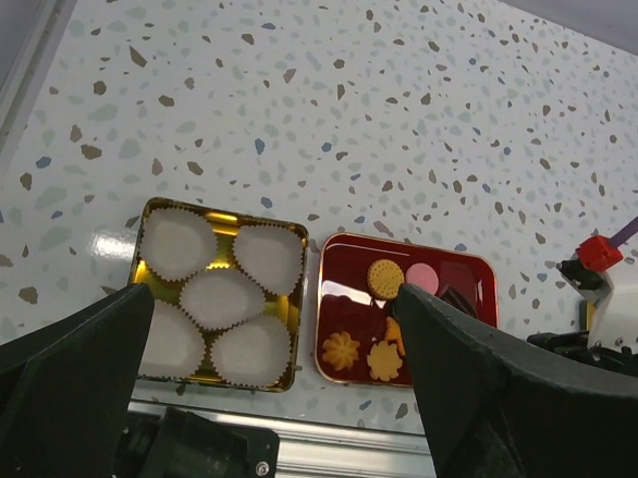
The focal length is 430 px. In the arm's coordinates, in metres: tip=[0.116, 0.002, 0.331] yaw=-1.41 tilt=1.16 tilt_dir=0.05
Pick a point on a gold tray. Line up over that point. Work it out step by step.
Gold tray: pixel (285, 306)
Going straight down, the gripper lands at: (207, 330)
Error right in the image ≈ 0.079 m
Error up in the image ≈ 0.026 m
Image right, in the arm's axes = (cos(yaw), sin(yaw)) = (cos(-1.41), sin(-1.41)) = (0.160, -0.987)
Image up, in the arm's axes = (-sin(yaw), cos(yaw)) = (0.987, 0.160)
Move = error right · image right + error up · image up = 0.079 · (0.160, -0.987) + 0.026 · (0.987, 0.160) = (0.038, -0.074) m
New position = tip + move = (0.116, 0.002) + (0.038, -0.074) = (0.154, -0.072) m
Distance to move = √(0.038² + (-0.074)²) = 0.083 m
Lined up before moving (within 0.02 m)? 0.083 ≥ 0.02, so no
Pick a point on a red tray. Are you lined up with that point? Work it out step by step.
Red tray: pixel (348, 308)
Going straight down, the gripper lands at: (207, 330)
Error right in the image ≈ 0.161 m
Error up in the image ≈ 0.028 m
Image right, in the arm's axes = (cos(yaw), sin(yaw)) = (cos(-1.41), sin(-1.41)) = (0.160, -0.987)
Image up, in the arm's axes = (-sin(yaw), cos(yaw)) = (0.987, 0.160)
Move = error right · image right + error up · image up = 0.161 · (0.160, -0.987) + 0.028 · (0.987, 0.160) = (0.053, -0.154) m
New position = tip + move = (0.116, 0.002) + (0.053, -0.154) = (0.169, -0.152) m
Distance to move = √(0.053² + (-0.154)²) = 0.163 m
Lined up (within 0.02 m)? 0.163 ≥ 0.02, so no
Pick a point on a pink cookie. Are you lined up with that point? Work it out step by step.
Pink cookie: pixel (421, 276)
Going straight down, the gripper lands at: (207, 330)
Error right in the image ≈ 0.260 m
Error up in the image ≈ 0.070 m
Image right, in the arm's axes = (cos(yaw), sin(yaw)) = (cos(-1.41), sin(-1.41)) = (0.160, -0.987)
Image up, in the arm's axes = (-sin(yaw), cos(yaw)) = (0.987, 0.160)
Move = error right · image right + error up · image up = 0.260 · (0.160, -0.987) + 0.070 · (0.987, 0.160) = (0.111, -0.245) m
New position = tip + move = (0.116, 0.002) + (0.111, -0.245) = (0.227, -0.243) m
Distance to move = √(0.111² + (-0.245)²) = 0.269 m
Lined up (within 0.02 m)? 0.269 ≥ 0.02, so no
